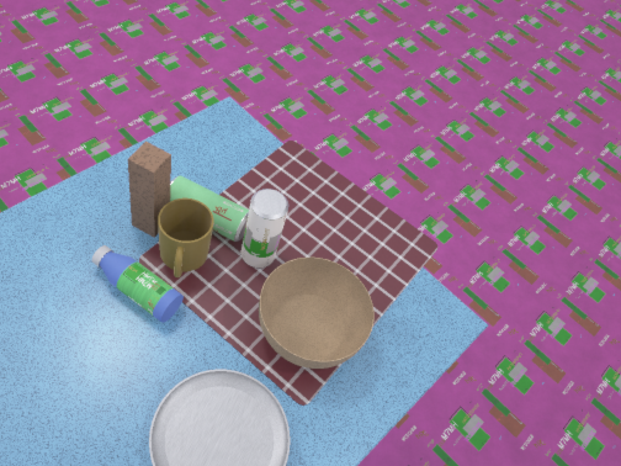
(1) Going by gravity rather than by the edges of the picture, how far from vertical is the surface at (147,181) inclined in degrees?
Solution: 0
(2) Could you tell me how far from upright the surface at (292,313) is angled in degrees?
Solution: 90
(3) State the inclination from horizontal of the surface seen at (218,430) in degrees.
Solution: 0
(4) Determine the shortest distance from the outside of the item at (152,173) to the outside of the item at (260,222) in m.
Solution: 0.123
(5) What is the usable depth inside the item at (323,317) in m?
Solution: 0.061
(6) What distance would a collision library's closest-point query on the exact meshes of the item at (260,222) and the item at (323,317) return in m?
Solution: 0.036
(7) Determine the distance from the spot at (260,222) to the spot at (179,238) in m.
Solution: 0.162
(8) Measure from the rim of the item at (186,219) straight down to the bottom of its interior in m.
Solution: 0.076
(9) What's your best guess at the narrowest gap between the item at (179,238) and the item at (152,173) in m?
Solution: 0.012
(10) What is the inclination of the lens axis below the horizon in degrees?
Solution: 53
